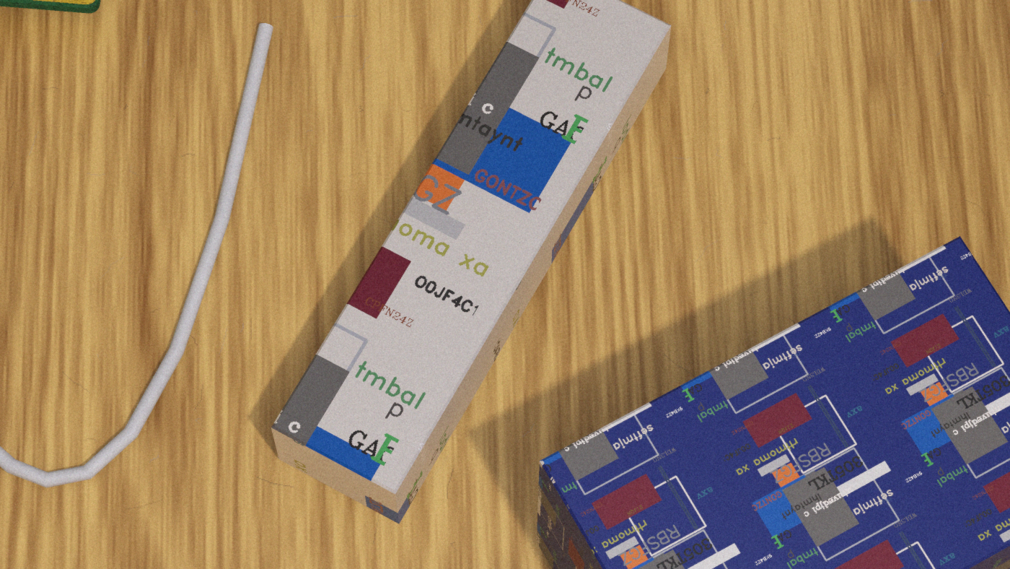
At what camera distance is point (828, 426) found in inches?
33.29

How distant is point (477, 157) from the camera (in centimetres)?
93.6

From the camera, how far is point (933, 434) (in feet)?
2.771

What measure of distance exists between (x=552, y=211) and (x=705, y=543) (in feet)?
0.473

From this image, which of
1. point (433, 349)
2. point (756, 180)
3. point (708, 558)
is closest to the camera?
point (708, 558)

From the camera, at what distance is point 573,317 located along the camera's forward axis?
954 millimetres

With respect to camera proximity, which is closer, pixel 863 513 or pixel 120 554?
pixel 863 513

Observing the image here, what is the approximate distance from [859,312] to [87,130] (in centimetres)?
28.3

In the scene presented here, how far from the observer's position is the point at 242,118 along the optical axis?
97.4 cm

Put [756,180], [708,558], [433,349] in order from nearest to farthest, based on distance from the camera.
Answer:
[708,558], [433,349], [756,180]

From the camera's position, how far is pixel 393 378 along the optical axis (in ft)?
2.983

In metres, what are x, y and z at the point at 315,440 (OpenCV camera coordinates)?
(-0.060, 0.049, 0.902)

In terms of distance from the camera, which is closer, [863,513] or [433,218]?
[863,513]

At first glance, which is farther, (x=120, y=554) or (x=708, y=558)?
(x=120, y=554)

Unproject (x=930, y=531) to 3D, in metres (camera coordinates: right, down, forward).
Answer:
(0.124, 0.072, 0.834)

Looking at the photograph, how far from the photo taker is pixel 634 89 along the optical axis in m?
0.947

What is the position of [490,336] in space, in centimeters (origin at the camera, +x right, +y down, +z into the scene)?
(-0.5, 1.7, 92.0)

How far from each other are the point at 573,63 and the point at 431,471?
142 millimetres

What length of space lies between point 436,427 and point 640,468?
90mm

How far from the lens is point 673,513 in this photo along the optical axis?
836 millimetres

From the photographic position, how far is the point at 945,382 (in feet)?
2.790

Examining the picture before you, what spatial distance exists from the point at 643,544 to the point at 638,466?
2.4 cm

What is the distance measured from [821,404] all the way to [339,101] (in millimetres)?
224
